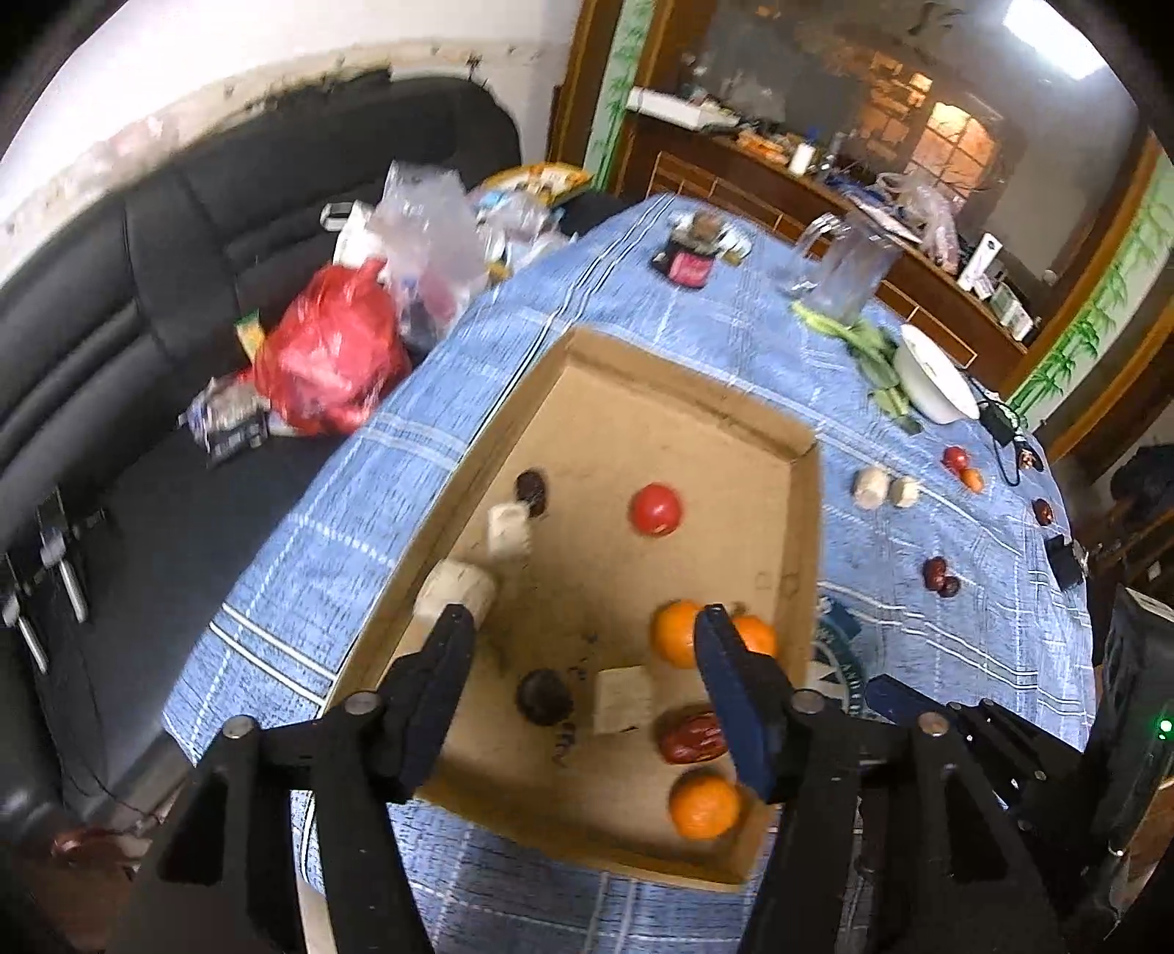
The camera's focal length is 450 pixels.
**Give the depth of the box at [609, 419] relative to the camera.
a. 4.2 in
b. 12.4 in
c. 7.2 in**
b

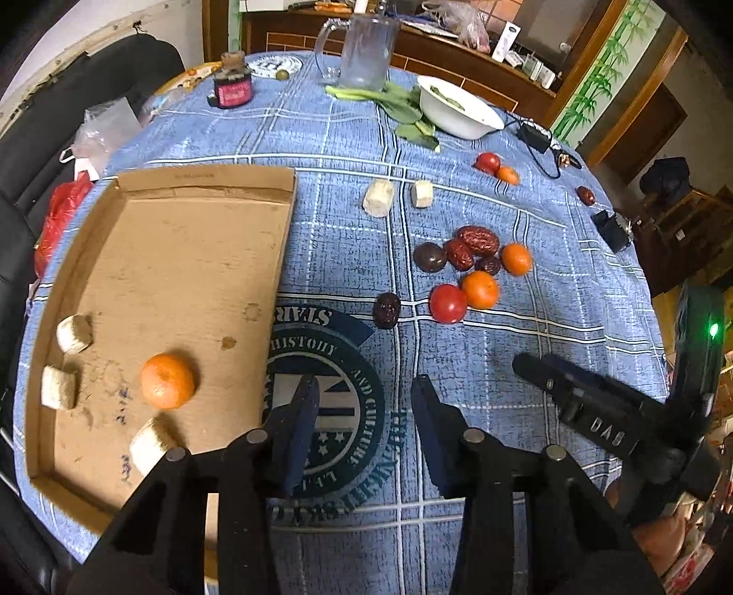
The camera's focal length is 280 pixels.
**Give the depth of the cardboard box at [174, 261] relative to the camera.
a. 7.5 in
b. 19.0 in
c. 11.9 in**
a

